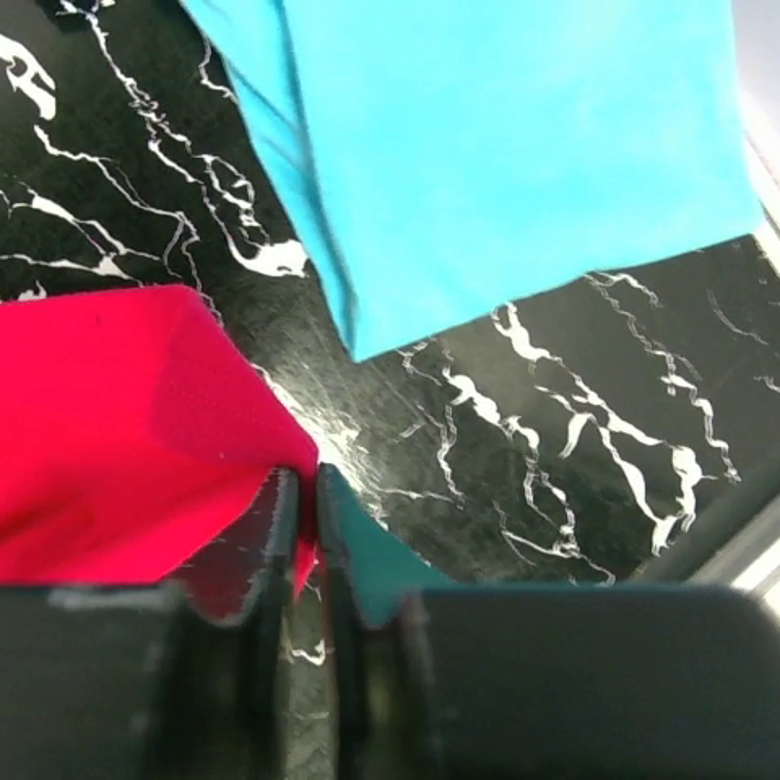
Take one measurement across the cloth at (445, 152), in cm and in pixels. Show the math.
Actual span ≈ 18.8 cm
Edges: (272, 179), (736, 108)
Apparent span = √((736 - 272)² + (179 - 108)²) = 469 px
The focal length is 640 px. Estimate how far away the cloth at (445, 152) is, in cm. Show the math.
Distance from the camera = focal length · actual span / apparent span = 640 · 18.8 / 469 = 25.7 cm
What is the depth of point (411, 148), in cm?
23.5
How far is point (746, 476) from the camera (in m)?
0.32
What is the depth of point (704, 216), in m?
0.26
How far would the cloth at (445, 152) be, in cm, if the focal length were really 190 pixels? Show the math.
Distance from the camera = focal length · actual span / apparent span = 190 · 18.8 / 469 = 7.6 cm
